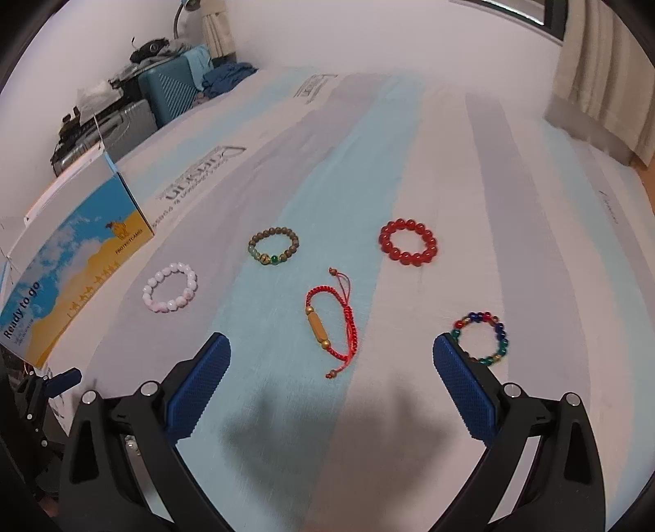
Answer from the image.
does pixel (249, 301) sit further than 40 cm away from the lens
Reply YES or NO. NO.
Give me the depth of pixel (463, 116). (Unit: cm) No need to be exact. 58 cm.
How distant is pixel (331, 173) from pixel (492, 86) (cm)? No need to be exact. 89 cm.
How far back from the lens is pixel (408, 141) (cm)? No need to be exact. 48 cm.
